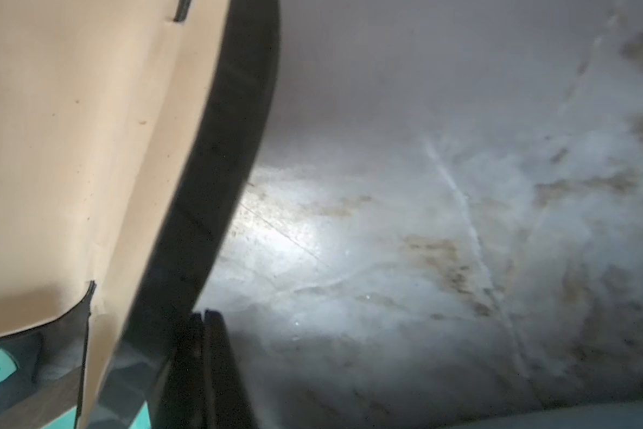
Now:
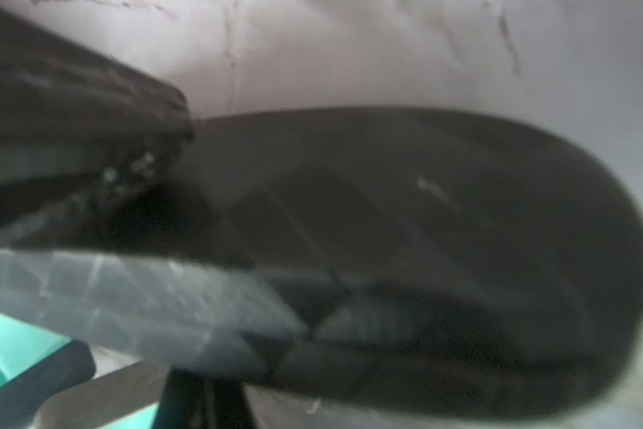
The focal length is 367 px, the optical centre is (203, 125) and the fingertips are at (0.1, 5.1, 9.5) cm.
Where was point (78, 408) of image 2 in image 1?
[8, 425]
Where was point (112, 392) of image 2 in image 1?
[39, 405]
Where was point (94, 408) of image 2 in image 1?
[23, 421]
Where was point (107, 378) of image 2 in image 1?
[36, 393]
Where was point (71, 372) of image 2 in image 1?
[8, 401]
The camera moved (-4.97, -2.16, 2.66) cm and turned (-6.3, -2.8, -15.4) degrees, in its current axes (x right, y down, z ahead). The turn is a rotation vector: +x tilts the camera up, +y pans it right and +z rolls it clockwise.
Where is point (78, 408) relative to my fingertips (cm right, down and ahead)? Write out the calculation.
Same point in image 1: (8, 425)
Lens distortion: small
With the camera's turn undone = (8, 425) rotated by (6.3, 2.8, 15.4) degrees = (-17, 304)
Shift in y = 304 - 408 = -104 px
Pixels from centre = 304 - 125 = 179 px
Depth = (focal length * move down - pixels from centre * move ahead) / shift = (367 * (-2.16) - 179 * 2.66) / (-104) = (-792.72 - 476.14) / (-104) = -1268.86 / (-104) = 12.2 cm
Right of the camera ≈ -4.2 cm
Down from the camera ≈ 8.8 cm
From the fingertips = (right, down, depth) - fingertips = (-4.2, 8.8, 12.2) - (0.1, 5.1, 9.5) = (-4.3, 3.7, 2.7) cm
Between the fingers? no
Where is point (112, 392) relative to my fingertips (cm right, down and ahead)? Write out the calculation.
Same point in image 1: (39, 405)
Lens distortion: small
With the camera's turn undone = (39, 405) rotated by (6.3, 2.8, 15.4) degrees = (13, 296)
Shift in x = 13 - 112 = -99 px
Pixels from centre = 13 - 203 = -190 px
Depth = (focal length * move right - pixels from centre * move ahead) / shift = (367 * (-4.97) - (-190) * 2.66) / (-99) = (-1823.99 - (-505.4)) / (-99) = -1318.59 / (-99) = 13.3 cm
Right of the camera ≈ -3.3 cm
Down from the camera ≈ 9.1 cm
From the fingertips = (right, down, depth) - fingertips = (-3.3, 9.1, 13.3) - (0.1, 5.1, 9.5) = (-3.4, 4.0, 3.8) cm
Between the fingers? no
